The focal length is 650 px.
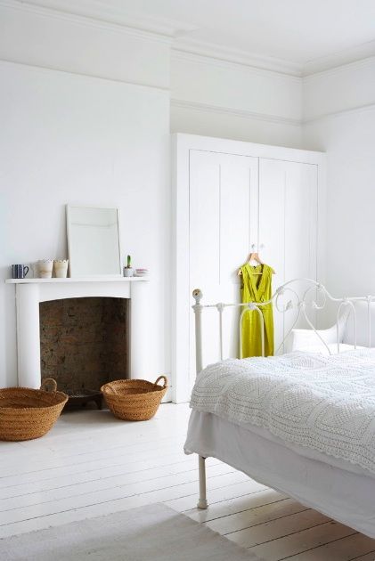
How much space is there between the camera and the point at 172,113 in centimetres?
551

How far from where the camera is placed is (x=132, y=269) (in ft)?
16.5

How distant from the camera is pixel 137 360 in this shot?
5020mm

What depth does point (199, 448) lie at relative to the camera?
3023mm

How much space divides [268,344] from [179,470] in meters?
2.14

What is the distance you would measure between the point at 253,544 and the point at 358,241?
359cm

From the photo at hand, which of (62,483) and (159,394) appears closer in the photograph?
(62,483)

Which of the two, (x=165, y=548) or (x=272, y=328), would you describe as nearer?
(x=165, y=548)

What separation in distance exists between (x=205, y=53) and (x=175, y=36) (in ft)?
1.56

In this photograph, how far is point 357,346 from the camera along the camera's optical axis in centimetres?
520

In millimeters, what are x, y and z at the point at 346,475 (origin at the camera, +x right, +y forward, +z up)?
(555, 2275, -680)

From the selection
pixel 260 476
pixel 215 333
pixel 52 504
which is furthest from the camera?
pixel 215 333

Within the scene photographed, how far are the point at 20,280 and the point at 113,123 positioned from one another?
141 cm

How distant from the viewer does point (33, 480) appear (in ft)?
11.5

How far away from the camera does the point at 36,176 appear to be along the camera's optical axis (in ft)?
15.2

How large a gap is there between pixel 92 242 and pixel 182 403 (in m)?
1.49

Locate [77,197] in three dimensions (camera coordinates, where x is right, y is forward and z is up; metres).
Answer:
(-0.80, 4.80, 0.61)

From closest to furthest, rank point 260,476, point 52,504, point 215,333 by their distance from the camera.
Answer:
point 260,476
point 52,504
point 215,333

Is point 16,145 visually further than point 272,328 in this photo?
No

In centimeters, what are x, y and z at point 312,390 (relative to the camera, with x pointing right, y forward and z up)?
(49, 256, -43)

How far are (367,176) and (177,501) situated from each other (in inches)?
141

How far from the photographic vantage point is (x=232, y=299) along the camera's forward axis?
5.48 metres

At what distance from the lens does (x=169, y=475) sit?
11.8ft
